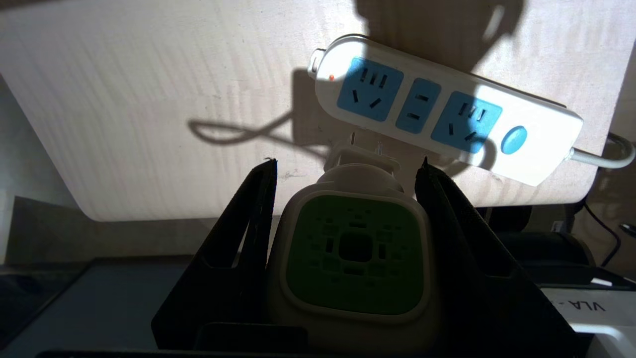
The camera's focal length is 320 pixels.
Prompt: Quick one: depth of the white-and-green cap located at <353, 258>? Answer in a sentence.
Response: It's roughly 3.3 in from the lens.

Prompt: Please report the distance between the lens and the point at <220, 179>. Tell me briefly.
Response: Approximately 11.7 in.

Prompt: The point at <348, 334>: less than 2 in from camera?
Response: No

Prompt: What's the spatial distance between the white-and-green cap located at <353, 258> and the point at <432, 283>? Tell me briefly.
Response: approx 0.8 in

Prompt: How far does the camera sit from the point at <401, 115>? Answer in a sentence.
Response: The camera is 8.7 in from the point at <401, 115>.

